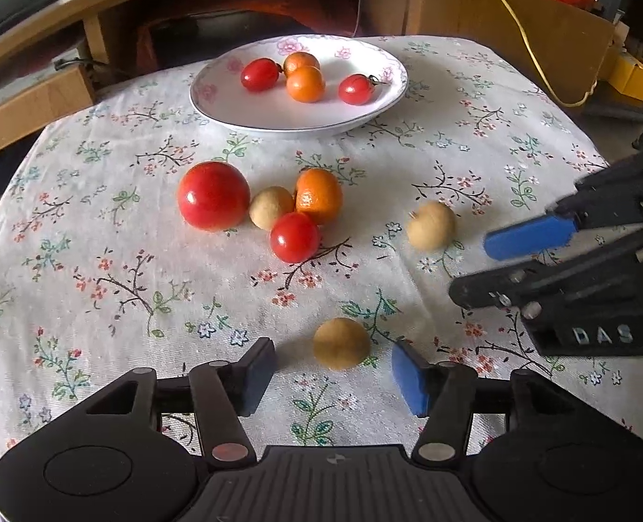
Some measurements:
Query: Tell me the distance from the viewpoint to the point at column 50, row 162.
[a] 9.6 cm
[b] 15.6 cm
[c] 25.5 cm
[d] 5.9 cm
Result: c
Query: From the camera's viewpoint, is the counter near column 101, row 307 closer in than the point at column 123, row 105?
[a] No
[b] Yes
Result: b
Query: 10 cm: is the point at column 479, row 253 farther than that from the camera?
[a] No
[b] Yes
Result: b
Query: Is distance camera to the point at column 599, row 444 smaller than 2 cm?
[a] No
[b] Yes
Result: a
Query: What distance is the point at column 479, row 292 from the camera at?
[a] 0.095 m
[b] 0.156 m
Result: b
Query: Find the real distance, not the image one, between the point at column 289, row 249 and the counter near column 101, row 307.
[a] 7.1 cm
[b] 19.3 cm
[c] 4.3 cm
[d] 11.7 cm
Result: d
